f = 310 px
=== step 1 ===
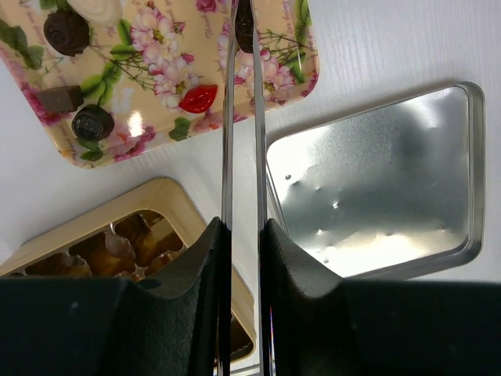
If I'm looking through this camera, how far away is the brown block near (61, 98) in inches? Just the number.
8.6

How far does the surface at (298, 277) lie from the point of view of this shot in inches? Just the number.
3.1

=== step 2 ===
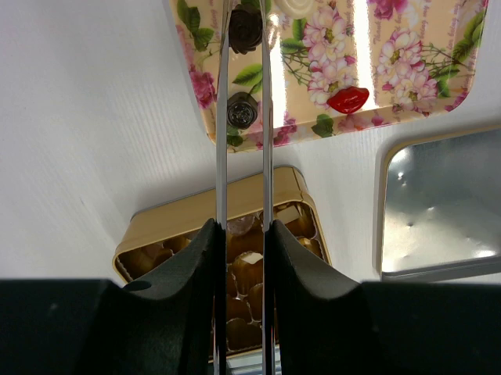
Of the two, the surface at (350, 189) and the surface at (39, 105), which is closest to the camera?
surface at (39, 105)

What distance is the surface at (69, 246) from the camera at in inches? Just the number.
12.8

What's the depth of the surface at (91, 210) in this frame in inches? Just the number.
11.9

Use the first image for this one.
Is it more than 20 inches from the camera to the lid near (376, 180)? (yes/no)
No

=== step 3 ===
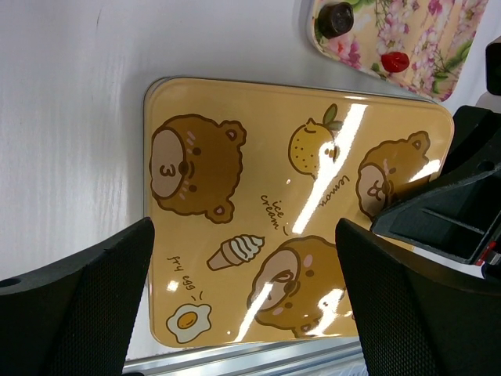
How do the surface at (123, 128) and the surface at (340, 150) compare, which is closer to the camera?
surface at (340, 150)

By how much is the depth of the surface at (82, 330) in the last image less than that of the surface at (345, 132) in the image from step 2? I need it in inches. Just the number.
6.6

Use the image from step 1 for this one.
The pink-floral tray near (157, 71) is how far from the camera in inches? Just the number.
9.1

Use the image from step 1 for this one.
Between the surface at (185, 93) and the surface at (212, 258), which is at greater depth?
surface at (185, 93)

